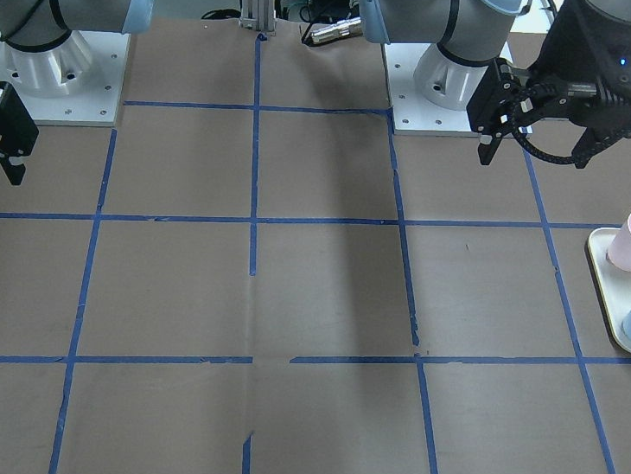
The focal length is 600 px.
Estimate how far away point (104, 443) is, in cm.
79.0
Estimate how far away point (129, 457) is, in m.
0.778
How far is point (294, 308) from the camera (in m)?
0.897
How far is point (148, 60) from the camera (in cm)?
114.4
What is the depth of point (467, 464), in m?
0.797
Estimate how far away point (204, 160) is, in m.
1.028
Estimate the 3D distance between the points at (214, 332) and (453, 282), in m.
0.375
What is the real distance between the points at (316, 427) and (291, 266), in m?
0.251
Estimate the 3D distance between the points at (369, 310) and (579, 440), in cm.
33.5
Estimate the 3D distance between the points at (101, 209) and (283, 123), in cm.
35.2
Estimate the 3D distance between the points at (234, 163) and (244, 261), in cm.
19.3
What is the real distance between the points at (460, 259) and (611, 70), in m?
0.568
